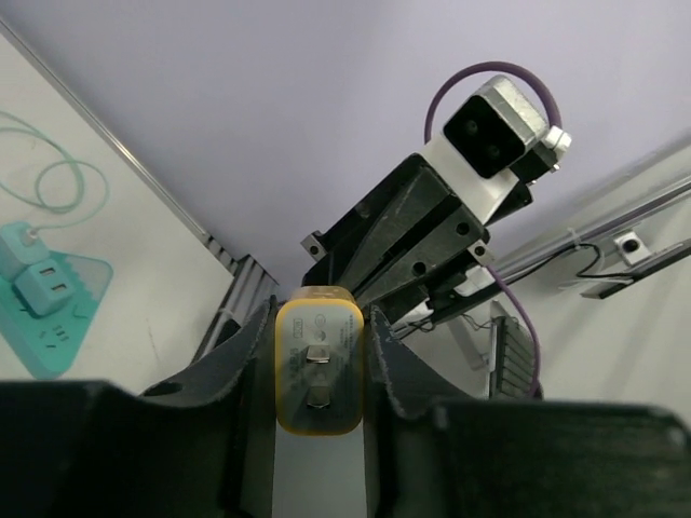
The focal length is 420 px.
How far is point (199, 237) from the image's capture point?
0.771 meters

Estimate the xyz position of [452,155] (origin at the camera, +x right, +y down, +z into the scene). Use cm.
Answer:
(6.4, -6.2, 24.6)

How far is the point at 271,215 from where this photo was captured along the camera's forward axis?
0.806 m

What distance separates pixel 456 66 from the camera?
665mm

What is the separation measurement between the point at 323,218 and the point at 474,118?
1.944 feet

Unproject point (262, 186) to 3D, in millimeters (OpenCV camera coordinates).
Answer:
(-149, -139, 777)

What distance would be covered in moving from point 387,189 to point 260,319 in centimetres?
14.5

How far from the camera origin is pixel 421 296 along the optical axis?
0.261 metres

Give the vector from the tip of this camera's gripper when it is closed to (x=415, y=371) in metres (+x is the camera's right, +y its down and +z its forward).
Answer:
(0.020, 0.005, -0.064)

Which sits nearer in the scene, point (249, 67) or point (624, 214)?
point (249, 67)

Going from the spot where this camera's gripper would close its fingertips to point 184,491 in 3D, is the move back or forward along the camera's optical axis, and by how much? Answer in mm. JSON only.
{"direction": "back", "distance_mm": 118}

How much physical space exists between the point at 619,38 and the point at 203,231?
2.503 feet

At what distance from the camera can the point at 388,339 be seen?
0.108 metres

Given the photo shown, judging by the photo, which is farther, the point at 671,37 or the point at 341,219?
the point at 671,37

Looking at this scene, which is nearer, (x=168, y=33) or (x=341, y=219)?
(x=341, y=219)

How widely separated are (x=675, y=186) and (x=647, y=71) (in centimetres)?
20.3

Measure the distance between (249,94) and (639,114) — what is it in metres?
0.654

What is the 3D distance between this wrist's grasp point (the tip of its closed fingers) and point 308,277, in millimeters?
114

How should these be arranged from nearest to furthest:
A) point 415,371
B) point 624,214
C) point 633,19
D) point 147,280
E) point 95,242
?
point 415,371, point 95,242, point 147,280, point 633,19, point 624,214

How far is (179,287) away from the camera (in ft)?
2.098

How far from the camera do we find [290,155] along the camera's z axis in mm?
746

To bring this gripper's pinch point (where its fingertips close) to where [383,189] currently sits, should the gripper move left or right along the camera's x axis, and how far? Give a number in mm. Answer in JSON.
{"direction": "right", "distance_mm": 29}

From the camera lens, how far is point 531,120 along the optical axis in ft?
0.713

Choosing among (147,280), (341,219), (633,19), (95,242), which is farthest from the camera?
(633,19)

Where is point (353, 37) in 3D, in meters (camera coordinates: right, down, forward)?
(0.015, -0.347, 0.648)

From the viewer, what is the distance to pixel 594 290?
2.177 ft

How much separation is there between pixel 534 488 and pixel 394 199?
0.687 ft
